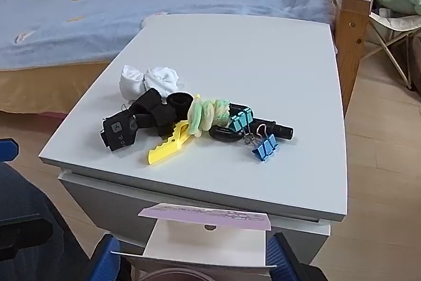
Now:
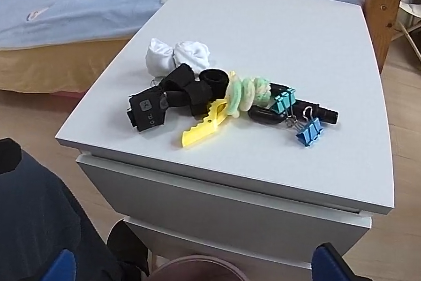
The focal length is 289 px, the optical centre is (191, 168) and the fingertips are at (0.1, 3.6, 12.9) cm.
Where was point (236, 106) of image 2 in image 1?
[196, 126]
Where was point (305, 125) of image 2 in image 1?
[261, 141]
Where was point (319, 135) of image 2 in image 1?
[274, 150]
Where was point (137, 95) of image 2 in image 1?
[110, 118]
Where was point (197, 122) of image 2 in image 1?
[162, 142]
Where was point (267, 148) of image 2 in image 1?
[226, 163]
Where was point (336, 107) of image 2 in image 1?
[291, 123]
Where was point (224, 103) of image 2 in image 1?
[187, 124]
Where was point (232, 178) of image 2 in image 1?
[195, 192]
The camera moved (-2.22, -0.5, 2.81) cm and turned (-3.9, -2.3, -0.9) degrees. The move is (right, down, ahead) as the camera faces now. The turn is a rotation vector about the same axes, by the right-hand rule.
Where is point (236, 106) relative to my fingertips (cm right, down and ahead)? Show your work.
Same point in image 1: (196, 126)
Lens distortion: small
With the camera's turn undone = (196, 126) rotated by (3.9, 2.3, 0.9) degrees = (209, 106)
Disparity in x = 209 - 236 = -27 px
Pixels from centre = 209 - 191 = 18 px
Depth = (focal length * move right - pixels from centre * move ahead) / disparity = (289 * (-2.22) - 18 * 2.81) / (-27) = (-641.58 - 50.58) / (-27) = -692.16 / (-27) = 25.6 cm
Right of the camera = (x - centre x) * depth / focal length = (236 - 191) * 25.6 / 289 = 4.0 cm
Down from the camera = (y - centre y) * depth / focal length = (106 - 168) * 25.6 / 289 = -5.5 cm
From the fingertips = (right, down, depth) - fingertips = (4.0, -5.5, 25.6) - (0.1, 3.6, 12.9) = (3.9, -9.1, 12.7) cm
Between the fingers? no
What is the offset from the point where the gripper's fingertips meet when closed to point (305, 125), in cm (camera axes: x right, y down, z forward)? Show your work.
Same point in image 1: (261, 141)
Lens distortion: too large to triangulate
Depth: about 24.6 cm
Right of the camera: about 10.4 cm
Down from the camera: about -3.9 cm
From the fingertips = (right, down, depth) - fingertips = (10.4, -3.9, 24.6) - (0.1, 3.6, 12.9) = (10.3, -7.5, 11.7) cm
Between the fingers? no
